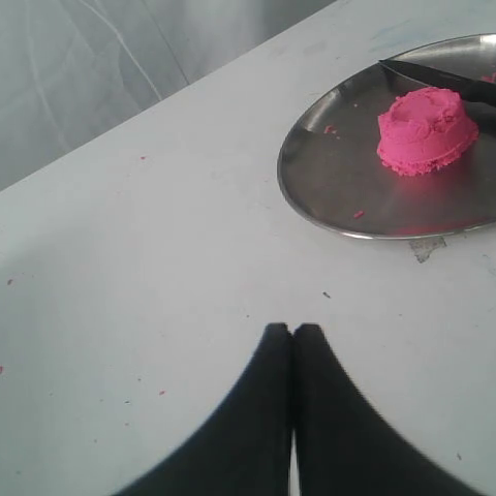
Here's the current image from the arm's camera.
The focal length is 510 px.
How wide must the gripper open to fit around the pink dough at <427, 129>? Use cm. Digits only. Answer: 6.9
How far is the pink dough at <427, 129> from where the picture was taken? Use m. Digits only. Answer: 0.363
